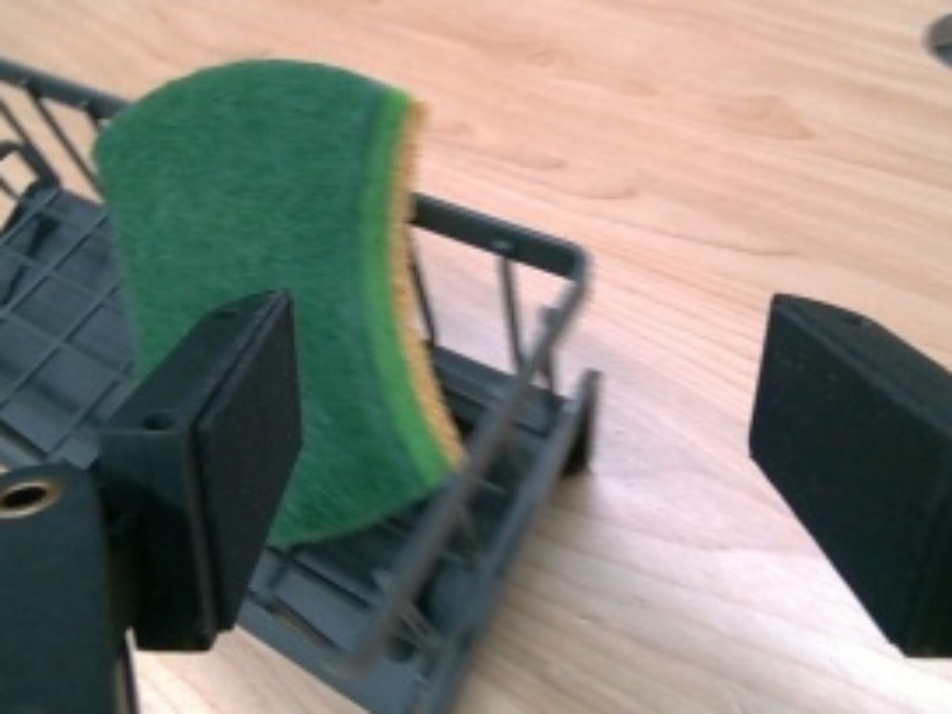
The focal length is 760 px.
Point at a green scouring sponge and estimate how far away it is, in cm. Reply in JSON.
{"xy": [257, 159], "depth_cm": 14.6}
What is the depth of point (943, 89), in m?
0.319
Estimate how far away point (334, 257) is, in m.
0.144
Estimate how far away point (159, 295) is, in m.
0.157
